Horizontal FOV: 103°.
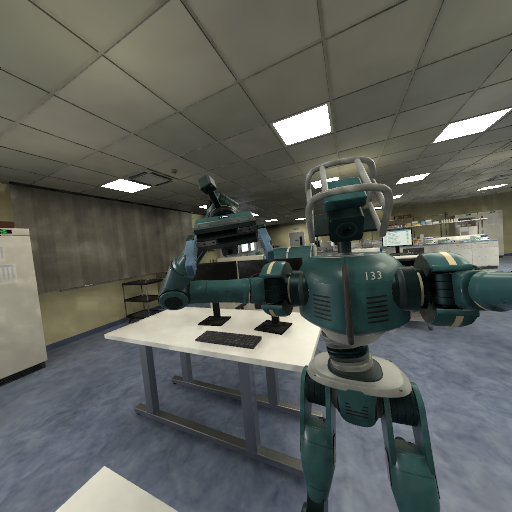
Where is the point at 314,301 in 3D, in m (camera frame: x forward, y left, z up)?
(0.562, -0.163, -0.127)

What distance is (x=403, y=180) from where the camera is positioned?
495.7 cm

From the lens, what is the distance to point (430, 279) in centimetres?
49.4

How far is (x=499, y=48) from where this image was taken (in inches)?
58.36

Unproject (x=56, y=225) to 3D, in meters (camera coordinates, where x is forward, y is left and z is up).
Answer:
(3.359, 3.323, 0.508)

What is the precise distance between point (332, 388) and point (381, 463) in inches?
42.86

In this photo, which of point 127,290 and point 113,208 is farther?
point 127,290

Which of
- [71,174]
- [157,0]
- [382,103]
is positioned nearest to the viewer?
[157,0]

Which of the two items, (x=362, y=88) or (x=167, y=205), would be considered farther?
(x=167, y=205)

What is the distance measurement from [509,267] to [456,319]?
9432 mm

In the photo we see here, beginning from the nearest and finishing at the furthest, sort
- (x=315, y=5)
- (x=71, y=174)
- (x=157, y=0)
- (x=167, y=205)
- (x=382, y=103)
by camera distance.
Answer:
(x=157, y=0), (x=315, y=5), (x=382, y=103), (x=71, y=174), (x=167, y=205)

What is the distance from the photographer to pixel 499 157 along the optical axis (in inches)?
154.12

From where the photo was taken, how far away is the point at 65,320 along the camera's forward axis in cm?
352.2

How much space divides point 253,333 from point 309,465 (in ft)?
2.587

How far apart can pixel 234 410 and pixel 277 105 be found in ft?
9.000

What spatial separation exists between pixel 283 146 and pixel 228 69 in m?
1.355

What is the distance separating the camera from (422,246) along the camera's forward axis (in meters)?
6.883

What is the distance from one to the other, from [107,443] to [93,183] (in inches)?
137.74

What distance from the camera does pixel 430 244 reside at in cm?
682.1

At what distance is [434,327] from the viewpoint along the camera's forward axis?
2859 mm

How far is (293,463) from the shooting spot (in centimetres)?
120.6

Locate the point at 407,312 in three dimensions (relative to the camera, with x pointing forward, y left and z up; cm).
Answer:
(52.2, -39.2, -14.6)

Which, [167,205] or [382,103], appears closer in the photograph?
[382,103]
